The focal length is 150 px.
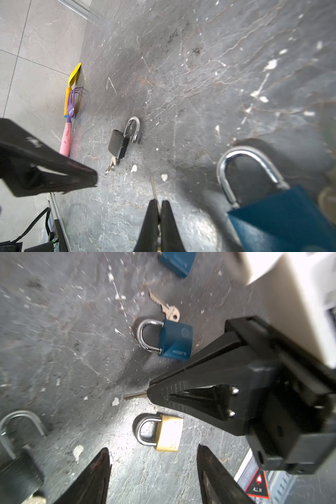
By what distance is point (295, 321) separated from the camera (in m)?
0.084

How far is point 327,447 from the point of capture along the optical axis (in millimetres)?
83

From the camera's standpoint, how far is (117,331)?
0.471 feet

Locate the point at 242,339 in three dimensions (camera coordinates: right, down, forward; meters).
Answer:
(0.053, -0.026, 0.113)

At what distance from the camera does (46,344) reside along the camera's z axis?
11.6 centimetres

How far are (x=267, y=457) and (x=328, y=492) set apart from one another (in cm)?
42.9

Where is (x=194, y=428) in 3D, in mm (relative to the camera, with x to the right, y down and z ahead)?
(32, 58, 195)

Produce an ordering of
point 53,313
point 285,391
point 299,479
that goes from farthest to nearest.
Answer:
point 299,479 > point 53,313 > point 285,391

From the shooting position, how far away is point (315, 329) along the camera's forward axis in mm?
76

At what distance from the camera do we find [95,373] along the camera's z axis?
0.136 metres

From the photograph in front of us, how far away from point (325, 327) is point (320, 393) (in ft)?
0.094

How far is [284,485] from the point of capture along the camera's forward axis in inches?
11.28

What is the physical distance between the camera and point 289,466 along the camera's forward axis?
102 millimetres

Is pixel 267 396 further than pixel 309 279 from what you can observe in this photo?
Yes

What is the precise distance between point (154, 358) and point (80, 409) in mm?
86

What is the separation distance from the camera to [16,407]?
0.110 metres

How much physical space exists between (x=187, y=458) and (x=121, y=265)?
0.697 feet

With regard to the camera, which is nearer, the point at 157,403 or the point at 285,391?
the point at 285,391

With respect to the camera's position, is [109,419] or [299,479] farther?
[299,479]

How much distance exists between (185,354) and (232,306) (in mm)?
109

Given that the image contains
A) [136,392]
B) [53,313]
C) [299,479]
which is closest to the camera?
[53,313]

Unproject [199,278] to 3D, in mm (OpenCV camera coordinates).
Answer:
(38, -115, 187)

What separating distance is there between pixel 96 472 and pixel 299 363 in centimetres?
12.1
